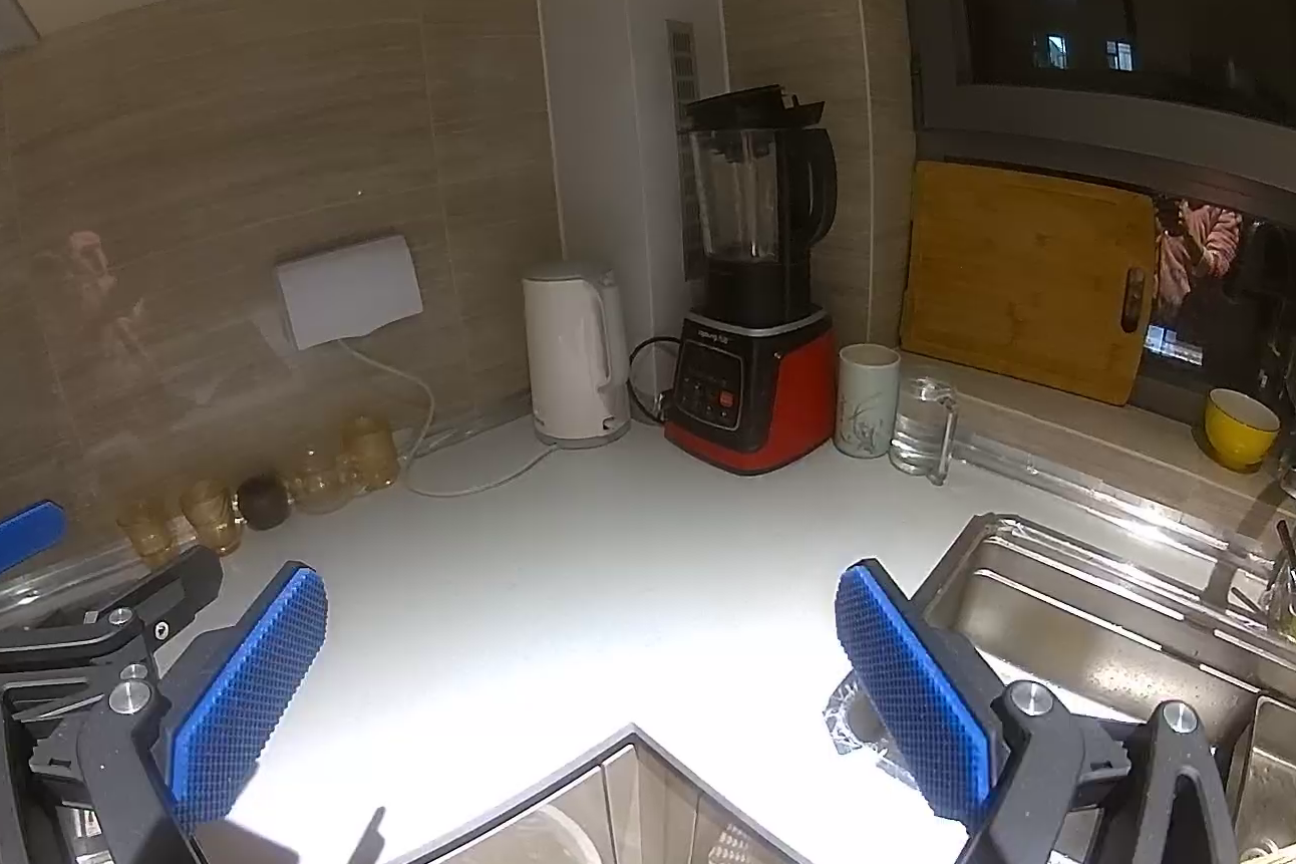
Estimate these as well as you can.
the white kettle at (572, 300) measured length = 10 inches
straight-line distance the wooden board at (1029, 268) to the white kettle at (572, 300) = 26 inches
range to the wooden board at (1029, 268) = 27 inches
